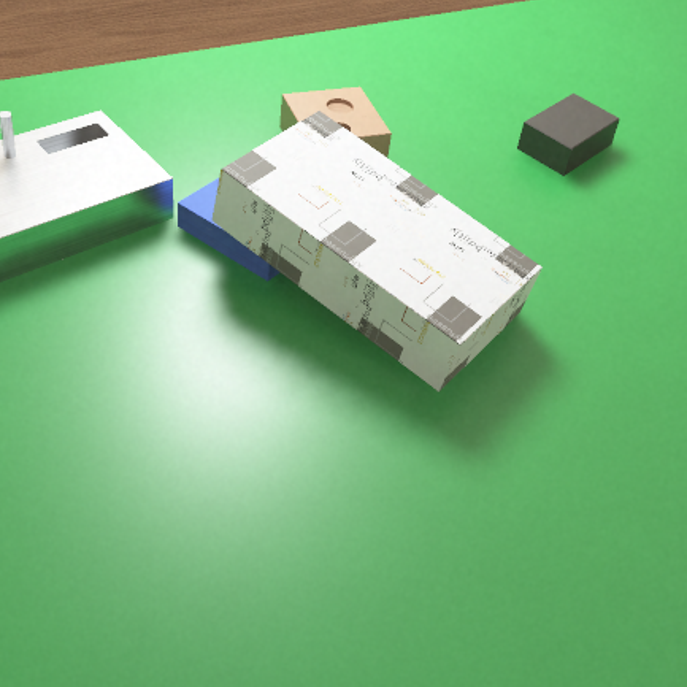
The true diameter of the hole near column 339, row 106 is 0.022 metres.
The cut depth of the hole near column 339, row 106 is 0.004 metres.
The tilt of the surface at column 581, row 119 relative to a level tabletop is 0°.
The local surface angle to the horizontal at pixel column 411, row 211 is 8°.
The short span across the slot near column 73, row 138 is 0.019 metres.
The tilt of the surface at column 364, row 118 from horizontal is 0°.
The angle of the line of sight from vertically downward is 46°.
